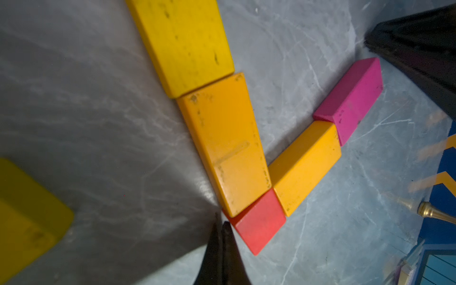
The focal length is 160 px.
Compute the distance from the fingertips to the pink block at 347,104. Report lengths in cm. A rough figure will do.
About 12 centimeters.
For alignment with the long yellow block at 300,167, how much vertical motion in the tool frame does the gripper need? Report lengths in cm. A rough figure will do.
3 centimeters up.
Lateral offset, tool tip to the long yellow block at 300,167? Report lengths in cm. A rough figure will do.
5 centimeters right.
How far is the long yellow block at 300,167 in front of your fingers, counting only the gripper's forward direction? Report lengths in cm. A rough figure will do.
About 2 centimeters.
